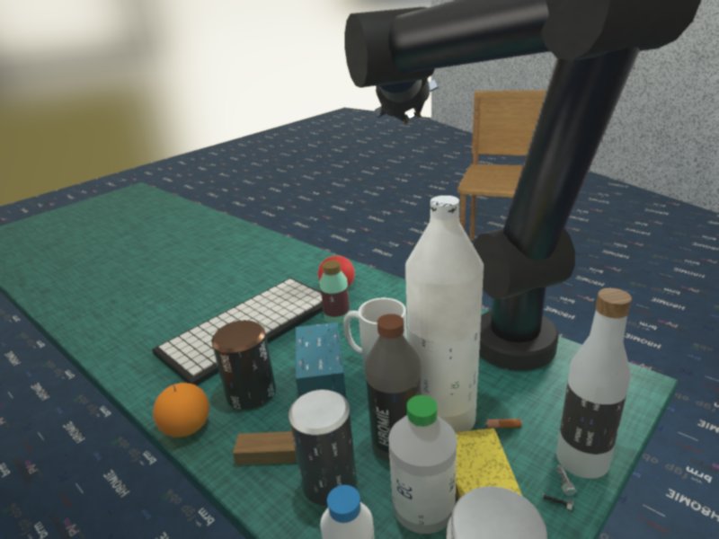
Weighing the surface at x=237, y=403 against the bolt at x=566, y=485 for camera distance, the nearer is the bolt at x=566, y=485.
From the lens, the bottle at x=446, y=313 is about 56.9 cm away.
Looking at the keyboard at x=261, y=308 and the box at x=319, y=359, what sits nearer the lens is the box.
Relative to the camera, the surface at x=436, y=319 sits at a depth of 57.6 cm.
